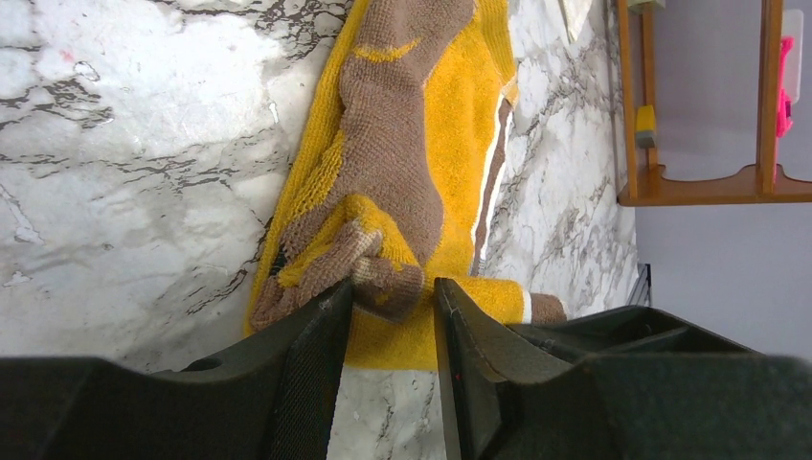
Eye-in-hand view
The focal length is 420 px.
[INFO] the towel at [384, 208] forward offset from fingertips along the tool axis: 2 centimeters.
